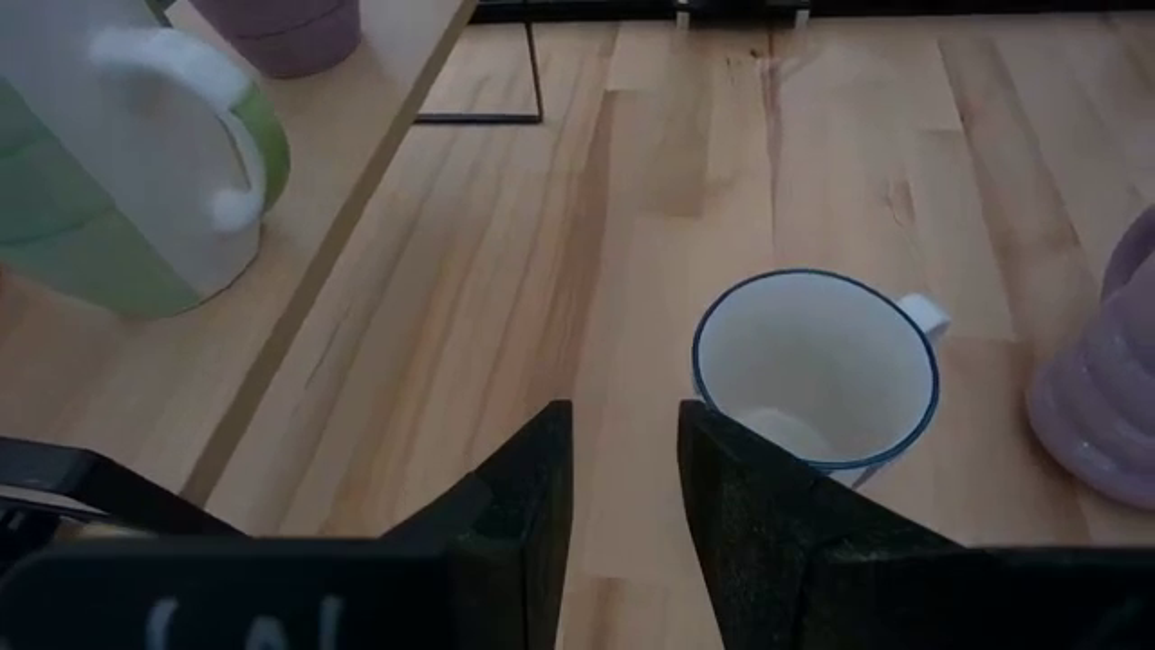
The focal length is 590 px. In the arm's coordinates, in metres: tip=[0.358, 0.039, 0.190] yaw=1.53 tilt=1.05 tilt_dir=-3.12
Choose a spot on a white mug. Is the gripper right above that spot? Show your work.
White mug: at (816, 367)
Spot straight below the gripper: below the picture
Error right in the picture ≈ 0.081 m
Error up in the picture ≈ 0.099 m
Picture right, in the arm's axes = (cos(yaw), sin(yaw)) = (cos(1.53), sin(1.53)) = (0.041, 0.999)
Picture up, in the arm's axes = (-sin(yaw), cos(yaw)) = (-0.999, 0.041)
Move = error right * picture right + error up * picture up = 0.081 * (0.041, 0.999) + 0.099 * (-0.999, 0.041) = (-0.096, 0.085) m
Goal = tip + move = (0.358, 0.039) + (-0.096, 0.085) = (0.262, 0.124) m
Length of the move = sqrt((-0.096)^2 + 0.085^2) = 0.128 m
Lined up (within 0.02 m)? 0.128 >= 0.02, so no
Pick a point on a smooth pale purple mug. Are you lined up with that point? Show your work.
Smooth pale purple mug: at (1092, 389)
Spot straight below the gripper: below the picture
Error right in the picture ≈ 0.196 m
Error up in the picture ≈ 0.085 m
Picture right, in the arm's axes = (cos(yaw), sin(yaw)) = (cos(1.53), sin(1.53)) = (0.041, 0.999)
Picture up, in the arm's axes = (-sin(yaw), cos(yaw)) = (-0.999, 0.041)
Move = error right * picture right + error up * picture up = 0.196 * (0.041, 0.999) + 0.085 * (-0.999, 0.041) = (-0.077, 0.199) m
Goal = tip + move = (0.358, 0.039) + (-0.077, 0.199) = (0.281, 0.238) m
Length of the move = sqrt((-0.077)^2 + 0.199^2) = 0.213 m
Lined up (within 0.02 m)? 0.213 >= 0.02, so no
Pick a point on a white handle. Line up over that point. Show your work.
White handle: at (921, 307)
Spot straight below the gripper: below the picture
Error right in the picture ≈ 0.117 m
Error up in the picture ≈ 0.103 m
Picture right, in the arm's axes = (cos(yaw), sin(yaw)) = (cos(1.53), sin(1.53)) = (0.041, 0.999)
Picture up, in the arm's axes = (-sin(yaw), cos(yaw)) = (-0.999, 0.041)
Move = error right * picture right + error up * picture up = 0.117 * (0.041, 0.999) + 0.103 * (-0.999, 0.041) = (-0.098, 0.121) m
Goal = tip + move = (0.358, 0.039) + (-0.098, 0.121) = (0.260, 0.160) m
Length of the move = sqrt((-0.098)^2 + 0.121^2) = 0.156 m
Lined up already (within 0.02 m)? 0.156 >= 0.02, so no
